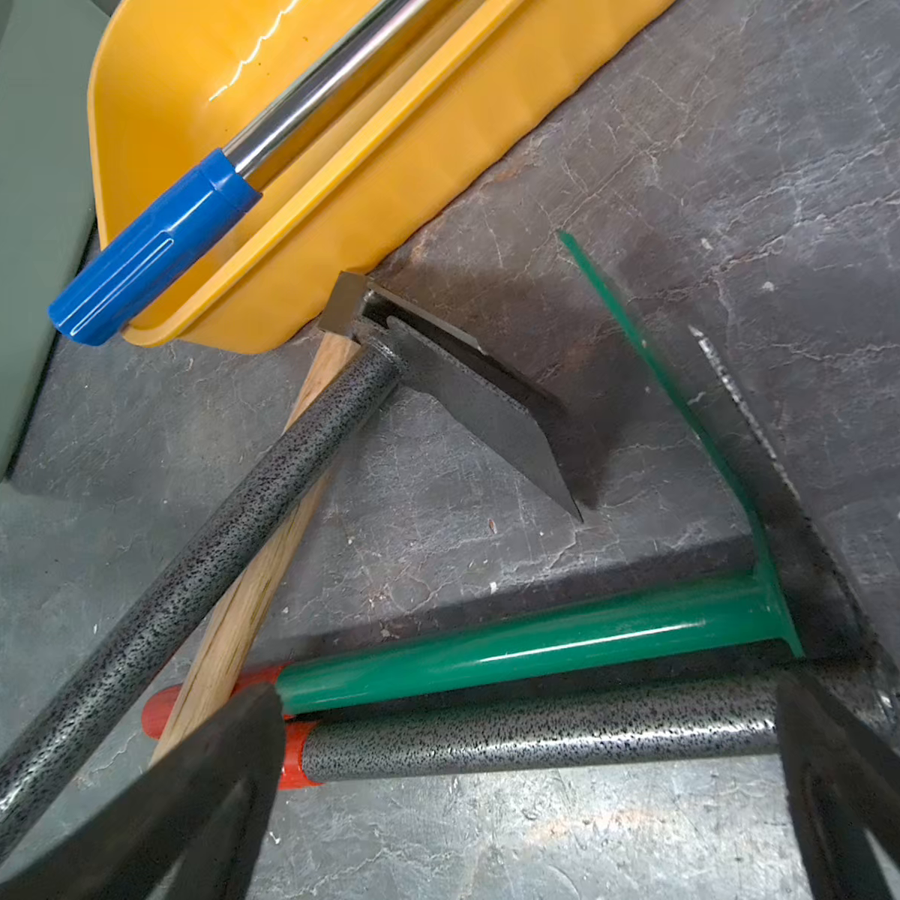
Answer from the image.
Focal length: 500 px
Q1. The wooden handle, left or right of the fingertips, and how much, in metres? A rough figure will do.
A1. 0.14 left

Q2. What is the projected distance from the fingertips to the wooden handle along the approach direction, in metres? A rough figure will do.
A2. 0.12

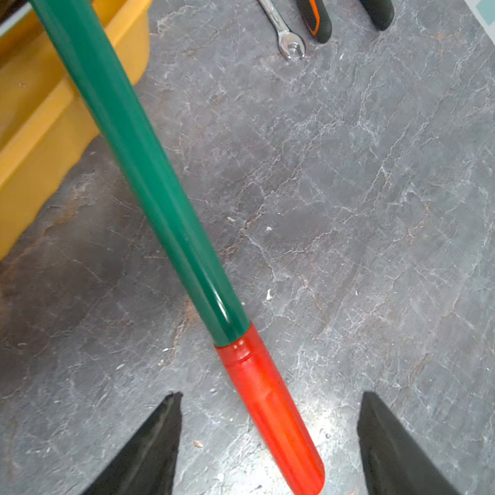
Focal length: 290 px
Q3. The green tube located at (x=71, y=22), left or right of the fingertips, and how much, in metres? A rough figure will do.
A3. 0.08 left

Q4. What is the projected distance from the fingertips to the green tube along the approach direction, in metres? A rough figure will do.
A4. 0.08

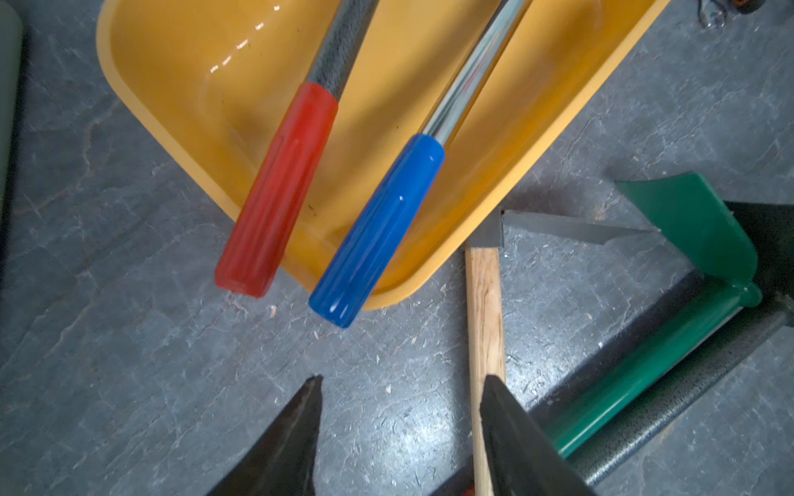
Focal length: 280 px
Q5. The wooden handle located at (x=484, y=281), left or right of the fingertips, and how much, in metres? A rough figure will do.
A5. 0.06 right

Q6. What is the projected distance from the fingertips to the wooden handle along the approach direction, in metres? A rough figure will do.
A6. 0.11

